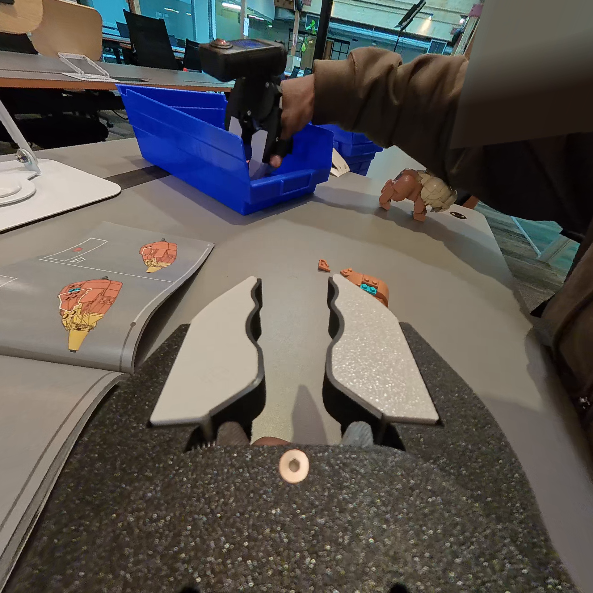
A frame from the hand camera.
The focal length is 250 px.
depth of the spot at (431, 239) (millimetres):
422
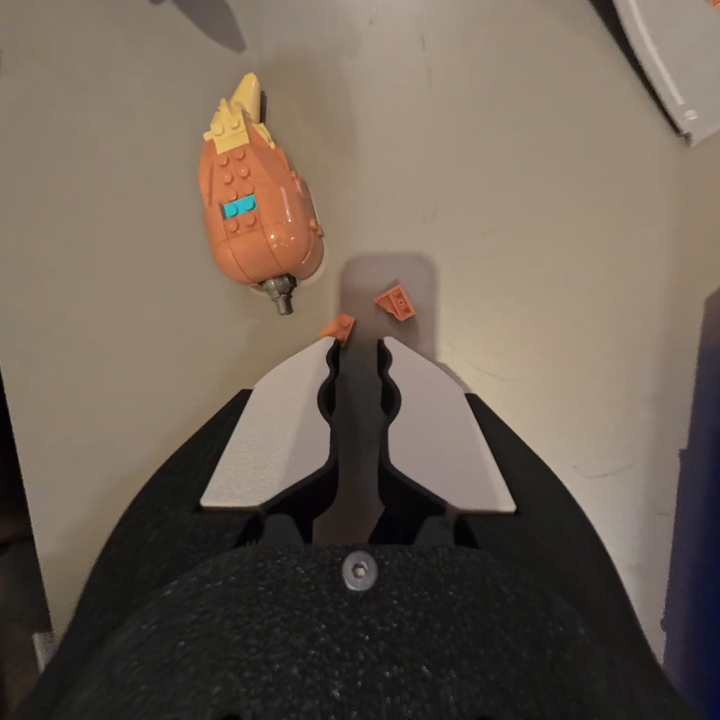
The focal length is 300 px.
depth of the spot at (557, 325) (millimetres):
137
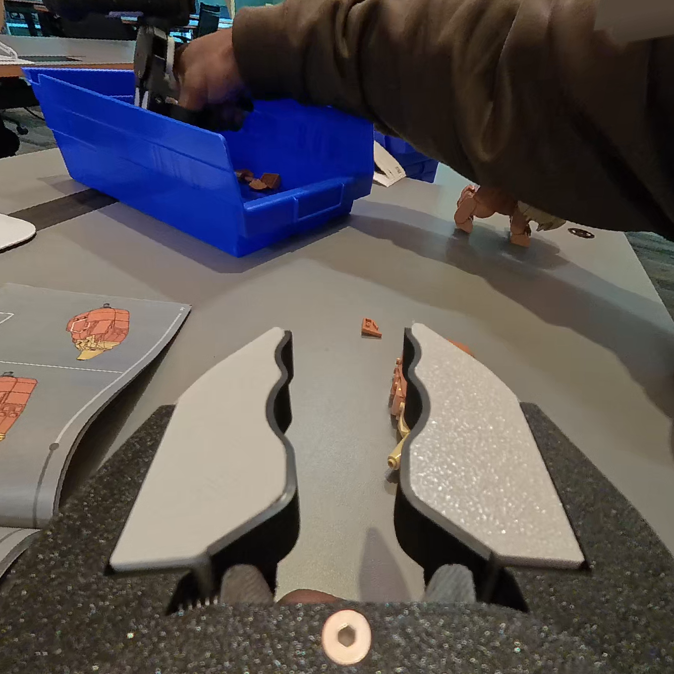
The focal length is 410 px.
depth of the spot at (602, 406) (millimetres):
268
